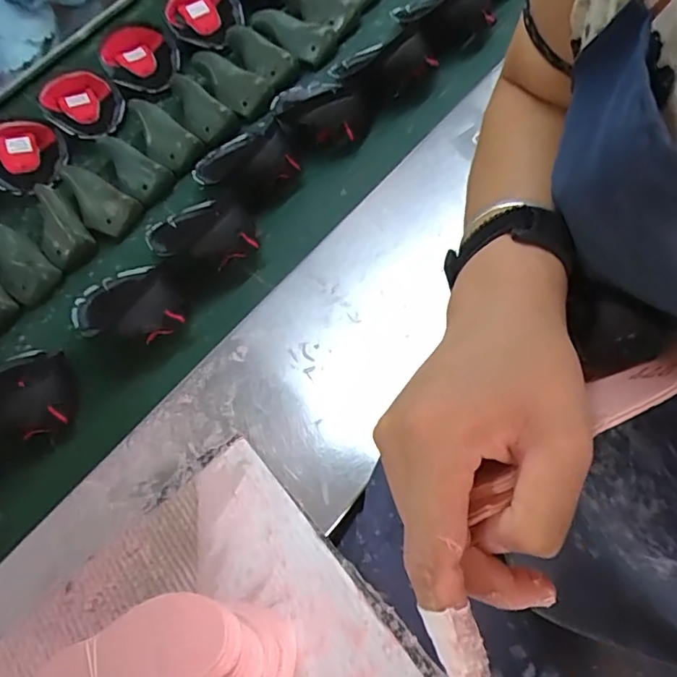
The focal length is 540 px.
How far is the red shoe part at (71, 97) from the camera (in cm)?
92.1
